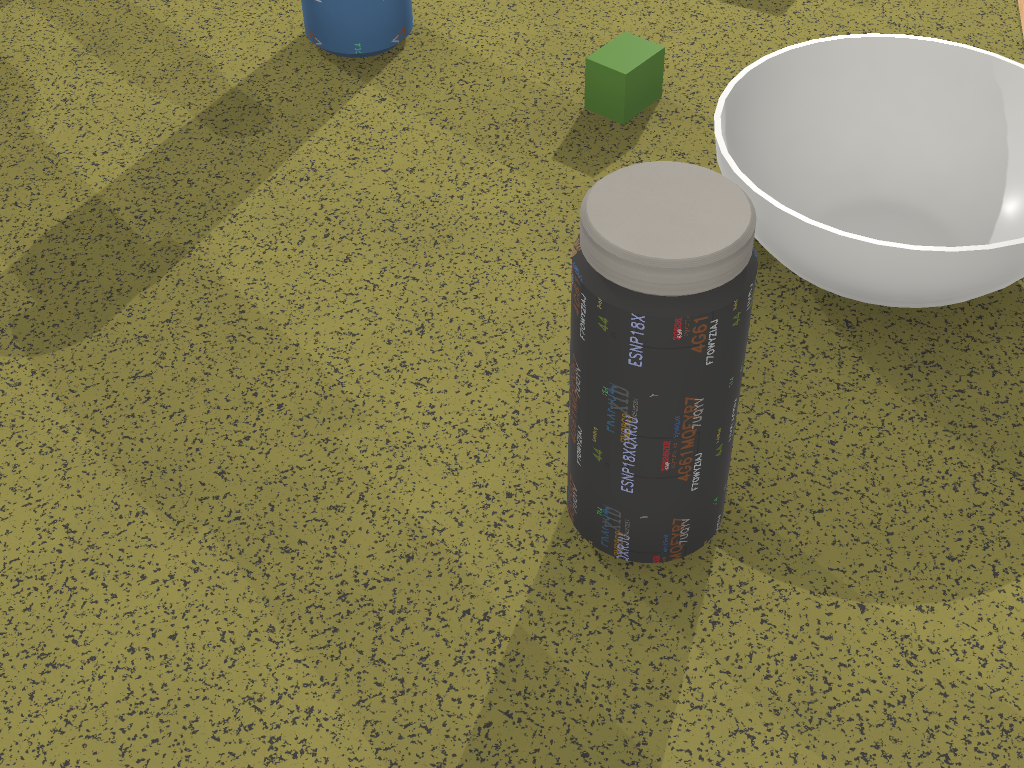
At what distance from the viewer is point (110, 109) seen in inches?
29.92

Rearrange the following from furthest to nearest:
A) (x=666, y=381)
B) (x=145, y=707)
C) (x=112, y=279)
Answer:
1. (x=112, y=279)
2. (x=145, y=707)
3. (x=666, y=381)

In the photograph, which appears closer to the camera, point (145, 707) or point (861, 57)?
point (145, 707)

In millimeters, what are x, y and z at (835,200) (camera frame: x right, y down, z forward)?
(161, -91, 681)

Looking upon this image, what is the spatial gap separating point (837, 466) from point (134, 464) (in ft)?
0.946

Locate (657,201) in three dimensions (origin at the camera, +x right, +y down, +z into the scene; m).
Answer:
(0.047, -0.059, 0.442)

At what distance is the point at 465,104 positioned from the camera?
0.759 metres

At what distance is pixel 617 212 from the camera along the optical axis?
1.438ft

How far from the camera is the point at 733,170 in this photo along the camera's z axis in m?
0.594

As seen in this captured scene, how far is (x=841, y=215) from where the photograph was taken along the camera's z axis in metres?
0.674

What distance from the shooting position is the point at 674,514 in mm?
498

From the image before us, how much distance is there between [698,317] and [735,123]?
247 millimetres

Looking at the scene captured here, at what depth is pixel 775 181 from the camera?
0.674m

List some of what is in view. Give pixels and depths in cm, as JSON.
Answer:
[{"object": "jar", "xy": [657, 356], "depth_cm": 44.3}, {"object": "bowl", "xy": [882, 165], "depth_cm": 69.0}]

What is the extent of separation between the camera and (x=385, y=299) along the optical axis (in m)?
0.639

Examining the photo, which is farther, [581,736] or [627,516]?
[627,516]

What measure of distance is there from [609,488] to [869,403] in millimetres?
151

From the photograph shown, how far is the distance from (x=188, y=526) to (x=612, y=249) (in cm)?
21.9
